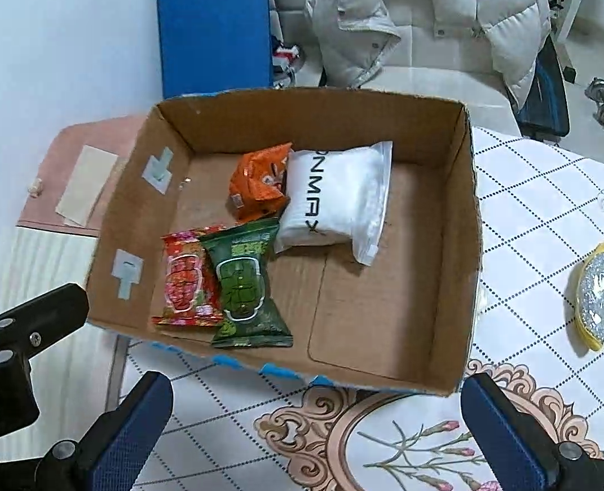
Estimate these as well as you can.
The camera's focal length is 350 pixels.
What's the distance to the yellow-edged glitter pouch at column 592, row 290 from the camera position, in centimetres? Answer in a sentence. It's 27.5 cm away.
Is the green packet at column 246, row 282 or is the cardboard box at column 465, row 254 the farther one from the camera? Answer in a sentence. It would be the green packet.
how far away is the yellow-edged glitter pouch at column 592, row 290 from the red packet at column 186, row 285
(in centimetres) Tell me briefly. Looks like 43.2 cm.
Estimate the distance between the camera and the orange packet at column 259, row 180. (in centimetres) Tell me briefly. Roughly 35.6 cm from the viewpoint.
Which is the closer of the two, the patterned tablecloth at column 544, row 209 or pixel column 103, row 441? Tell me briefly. Looks like pixel column 103, row 441.
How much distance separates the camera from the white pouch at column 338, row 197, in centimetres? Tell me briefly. About 31.4 cm from the camera.
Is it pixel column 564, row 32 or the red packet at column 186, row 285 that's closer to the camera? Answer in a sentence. The red packet at column 186, row 285 is the nearer one.
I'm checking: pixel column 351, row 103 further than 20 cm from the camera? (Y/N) Y
